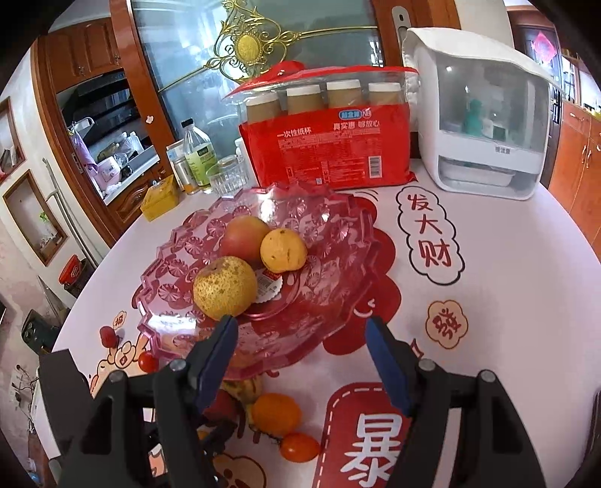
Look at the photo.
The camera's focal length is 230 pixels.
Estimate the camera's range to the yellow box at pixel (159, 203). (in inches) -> 20.1 inches.
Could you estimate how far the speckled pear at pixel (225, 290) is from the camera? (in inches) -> 8.4 inches.
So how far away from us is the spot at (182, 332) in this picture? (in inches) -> 8.0 inches.
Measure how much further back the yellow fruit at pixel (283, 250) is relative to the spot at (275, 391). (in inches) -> 2.4 inches.
